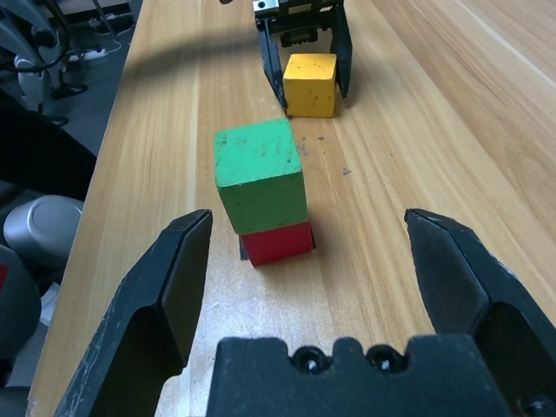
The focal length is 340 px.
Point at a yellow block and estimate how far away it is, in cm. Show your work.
Position in the image: (309, 74)
Opposite edges: (309, 54), (309, 116)
Size in the image = 116 - 54 = 62 px
Actual size: about 5.3 cm
Depth = focal length * actual size / size in the image = 340 * 5.3 / 62 = 29.1 cm
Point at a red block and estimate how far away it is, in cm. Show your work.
Position in the image: (273, 245)
Opposite edges: (247, 251), (311, 237)
Size in the image = sqrt((311 - 247)^2 + (251 - 237)^2) = 66 px
Actual size: about 3.9 cm
Depth = focal length * actual size / size in the image = 340 * 3.9 / 66 = 20.1 cm
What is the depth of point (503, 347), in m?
0.075
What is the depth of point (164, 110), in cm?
33.5
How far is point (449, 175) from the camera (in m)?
0.241
